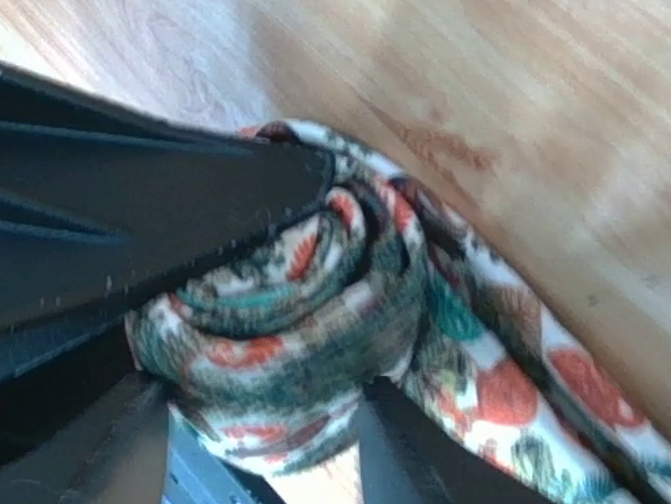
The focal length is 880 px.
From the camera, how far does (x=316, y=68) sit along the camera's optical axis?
0.150 meters

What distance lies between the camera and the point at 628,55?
103mm

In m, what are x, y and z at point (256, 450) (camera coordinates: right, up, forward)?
(-0.014, -0.034, 0.149)

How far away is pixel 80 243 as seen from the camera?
14.1 cm

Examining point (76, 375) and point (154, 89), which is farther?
point (154, 89)

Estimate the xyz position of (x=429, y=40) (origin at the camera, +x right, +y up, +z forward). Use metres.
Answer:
(0.013, 0.030, 0.126)

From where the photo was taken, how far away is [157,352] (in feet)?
0.480

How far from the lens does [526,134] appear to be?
0.123 metres

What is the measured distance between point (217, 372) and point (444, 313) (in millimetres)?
40

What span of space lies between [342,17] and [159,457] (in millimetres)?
75

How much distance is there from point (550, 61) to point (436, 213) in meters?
0.039

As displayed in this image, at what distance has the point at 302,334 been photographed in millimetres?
140

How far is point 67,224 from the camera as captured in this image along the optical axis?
0.140 metres

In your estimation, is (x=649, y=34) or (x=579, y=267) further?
(x=579, y=267)

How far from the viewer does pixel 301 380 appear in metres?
0.141

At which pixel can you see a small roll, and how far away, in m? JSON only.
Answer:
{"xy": [285, 313], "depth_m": 0.140}

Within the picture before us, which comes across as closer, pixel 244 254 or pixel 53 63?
pixel 244 254

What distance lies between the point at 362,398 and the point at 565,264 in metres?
0.035
